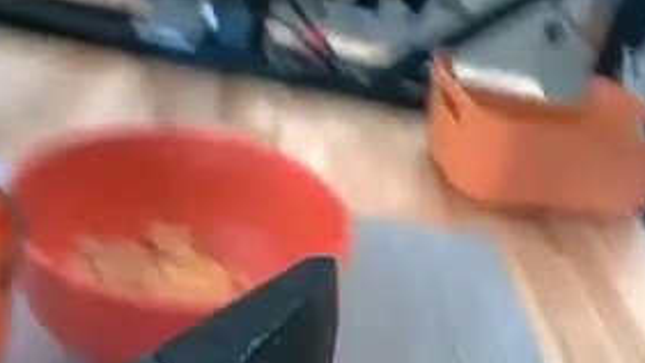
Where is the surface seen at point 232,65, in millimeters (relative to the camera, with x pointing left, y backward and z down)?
(77, -684, -103)

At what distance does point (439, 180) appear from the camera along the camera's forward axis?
58.8cm

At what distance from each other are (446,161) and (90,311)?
0.342m

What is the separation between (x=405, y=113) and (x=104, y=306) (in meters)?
0.446

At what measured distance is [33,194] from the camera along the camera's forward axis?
357 mm

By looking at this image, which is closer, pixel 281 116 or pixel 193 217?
pixel 193 217

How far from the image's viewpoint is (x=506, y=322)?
43.8 centimetres

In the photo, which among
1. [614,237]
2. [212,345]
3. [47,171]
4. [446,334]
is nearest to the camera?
[212,345]

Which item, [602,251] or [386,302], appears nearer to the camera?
[386,302]

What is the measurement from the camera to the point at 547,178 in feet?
1.811

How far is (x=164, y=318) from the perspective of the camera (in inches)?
11.43

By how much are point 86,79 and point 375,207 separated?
9.94 inches

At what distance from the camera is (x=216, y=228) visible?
41.8 centimetres

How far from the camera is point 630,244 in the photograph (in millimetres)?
561

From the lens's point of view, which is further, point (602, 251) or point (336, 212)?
point (602, 251)

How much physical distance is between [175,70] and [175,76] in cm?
1.6

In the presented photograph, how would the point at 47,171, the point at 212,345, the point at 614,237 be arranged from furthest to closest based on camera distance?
the point at 614,237 → the point at 47,171 → the point at 212,345

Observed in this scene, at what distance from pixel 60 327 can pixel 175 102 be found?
0.328 metres

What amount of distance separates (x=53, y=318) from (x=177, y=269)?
3.47 inches

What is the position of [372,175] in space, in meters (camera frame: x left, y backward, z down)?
(-0.040, -0.573, -0.004)

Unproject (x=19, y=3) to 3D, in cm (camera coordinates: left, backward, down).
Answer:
(25.1, -67.7, -15.1)

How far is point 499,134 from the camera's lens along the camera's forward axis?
52.3 cm

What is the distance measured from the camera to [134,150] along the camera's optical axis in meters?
0.401
